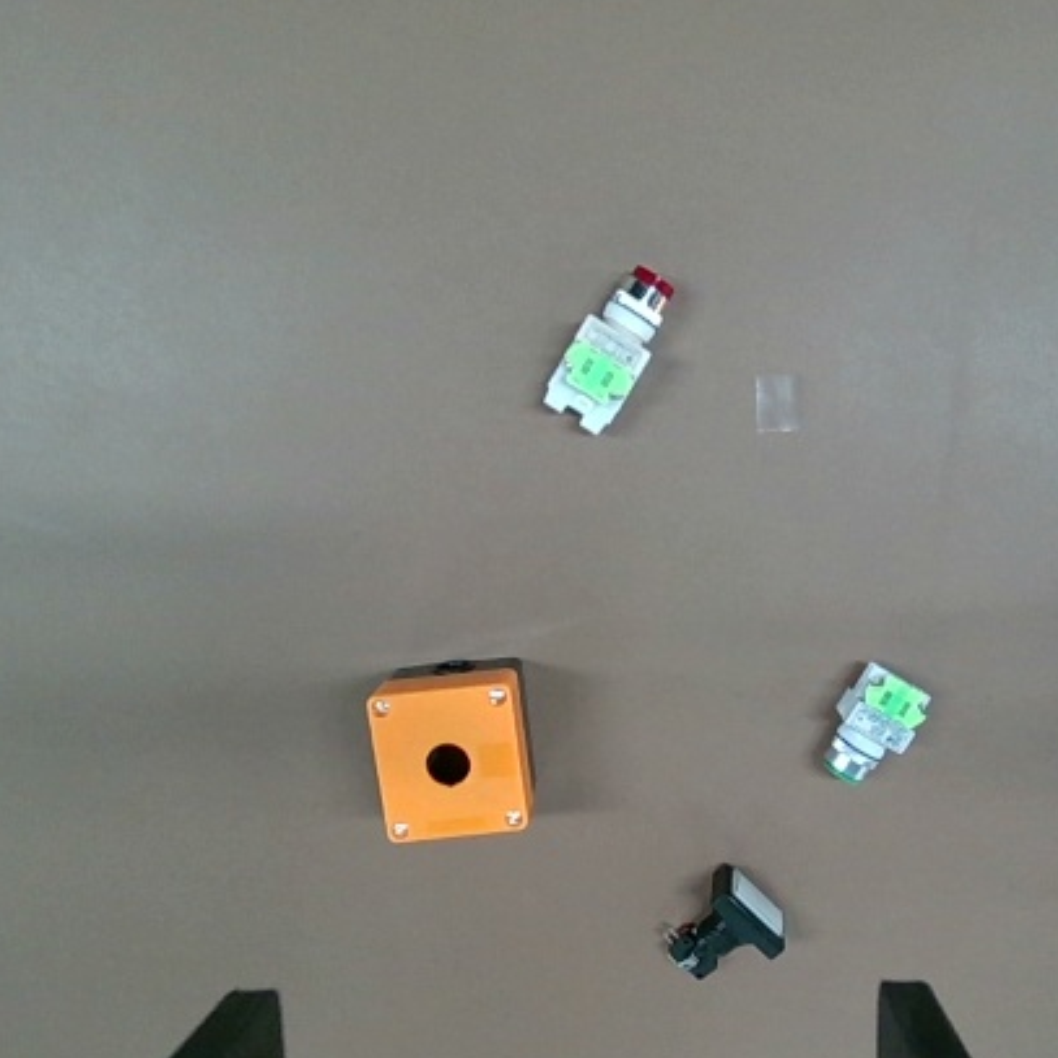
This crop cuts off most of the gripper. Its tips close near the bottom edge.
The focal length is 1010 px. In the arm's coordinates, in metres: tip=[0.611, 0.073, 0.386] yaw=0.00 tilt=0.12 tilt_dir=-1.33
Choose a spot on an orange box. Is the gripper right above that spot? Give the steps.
Orange box: at (448, 721)
Going straight down, the gripper lands at: (611, 596)
Gap right in the picture ~ -0.081 m
Gap up in the picture ~ -0.050 m
Picture right, in the arm's axes = (cos(yaw), sin(yaw)) = (cos(0.00), sin(0.00)) = (1.000, 0.000)
Picture up, in the arm's axes = (-sin(yaw), cos(yaw)) = (0.000, 1.000)
Move = gap right * picture right + gap up * picture up = -0.081 * (1.000, 0.000) + (-0.050) * (0.000, 1.000) = (-0.081, -0.050) m
New position = tip + move = (0.611, 0.073) + (-0.081, -0.050) = (0.530, 0.023) m
Distance to move = sqrt((-0.081)**2 + (-0.050)**2) = 0.095 m
Lined up (within 0.02 m)? 0.095 >= 0.02, so no
